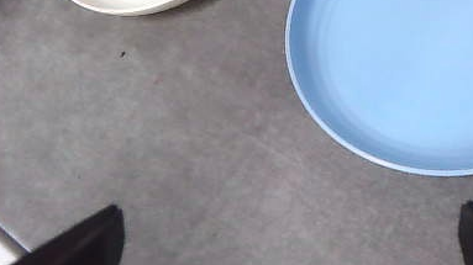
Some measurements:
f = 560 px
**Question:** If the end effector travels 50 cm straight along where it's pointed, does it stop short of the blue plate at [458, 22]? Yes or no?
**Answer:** no

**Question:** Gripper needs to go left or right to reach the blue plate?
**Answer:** right

